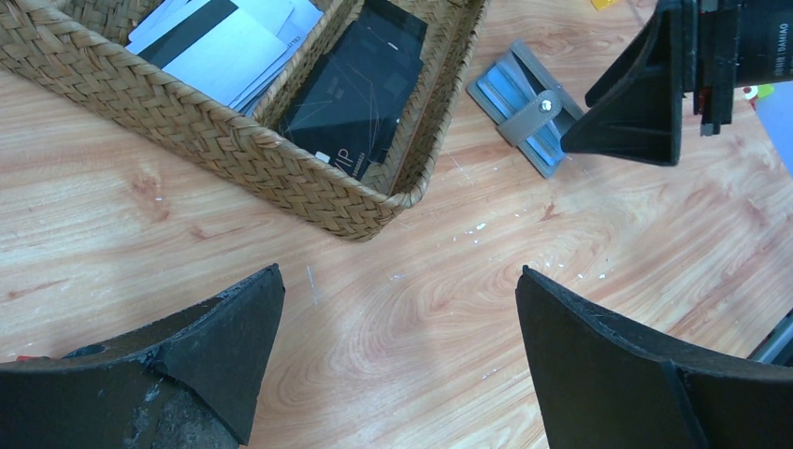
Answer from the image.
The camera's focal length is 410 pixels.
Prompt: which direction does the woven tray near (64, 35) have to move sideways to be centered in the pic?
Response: Right

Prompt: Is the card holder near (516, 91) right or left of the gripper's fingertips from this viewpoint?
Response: Right

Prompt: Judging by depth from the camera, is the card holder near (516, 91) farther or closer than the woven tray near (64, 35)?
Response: Farther

